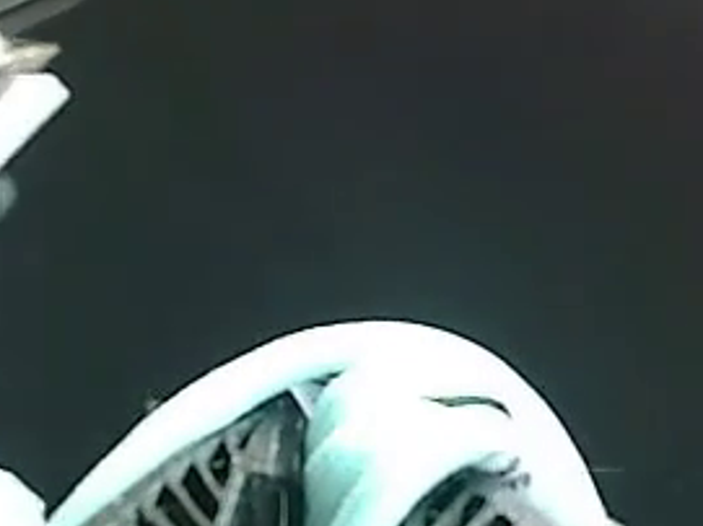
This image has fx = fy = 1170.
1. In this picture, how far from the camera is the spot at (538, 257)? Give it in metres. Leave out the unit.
0.579
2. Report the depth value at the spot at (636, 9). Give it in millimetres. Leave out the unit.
711
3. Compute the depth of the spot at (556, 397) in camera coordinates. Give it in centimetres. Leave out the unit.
52.0
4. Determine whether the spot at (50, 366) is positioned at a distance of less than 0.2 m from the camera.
no
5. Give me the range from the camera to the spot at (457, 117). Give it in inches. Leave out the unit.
25.9
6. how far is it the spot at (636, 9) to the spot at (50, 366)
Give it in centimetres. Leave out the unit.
40.4
